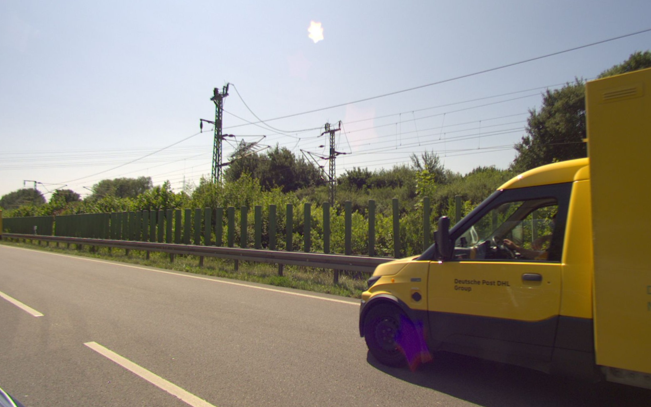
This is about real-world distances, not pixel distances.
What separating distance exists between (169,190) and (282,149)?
4098cm

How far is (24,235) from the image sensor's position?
96.2ft

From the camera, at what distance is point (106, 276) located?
1137 cm

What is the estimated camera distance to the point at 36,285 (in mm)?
9852

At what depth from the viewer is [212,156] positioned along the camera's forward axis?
98.2ft

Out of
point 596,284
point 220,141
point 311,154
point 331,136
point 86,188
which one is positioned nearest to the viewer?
point 596,284

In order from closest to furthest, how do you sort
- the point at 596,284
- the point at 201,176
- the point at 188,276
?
the point at 596,284 < the point at 188,276 < the point at 201,176

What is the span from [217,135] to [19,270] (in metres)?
18.3

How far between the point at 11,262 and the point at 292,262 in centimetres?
1373

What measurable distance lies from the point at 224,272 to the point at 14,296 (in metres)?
4.70

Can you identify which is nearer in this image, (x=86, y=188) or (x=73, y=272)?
(x=73, y=272)

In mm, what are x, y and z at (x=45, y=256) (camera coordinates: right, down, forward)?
(-13344, 2459, 19465)

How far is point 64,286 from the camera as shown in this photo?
9684 millimetres

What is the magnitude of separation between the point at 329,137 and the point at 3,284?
3183cm

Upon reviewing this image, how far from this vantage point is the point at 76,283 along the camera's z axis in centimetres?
1013

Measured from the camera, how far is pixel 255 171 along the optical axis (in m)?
68.8

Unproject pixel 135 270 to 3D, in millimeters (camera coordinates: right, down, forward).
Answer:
(-6053, 2082, 12937)

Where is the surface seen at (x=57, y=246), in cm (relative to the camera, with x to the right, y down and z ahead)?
(-1587, 247, 2417)

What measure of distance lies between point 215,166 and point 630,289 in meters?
29.0

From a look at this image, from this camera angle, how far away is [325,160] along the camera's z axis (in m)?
39.7

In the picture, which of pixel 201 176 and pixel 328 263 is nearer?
pixel 328 263

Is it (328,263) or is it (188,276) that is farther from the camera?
(188,276)

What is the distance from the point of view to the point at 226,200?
18.7m
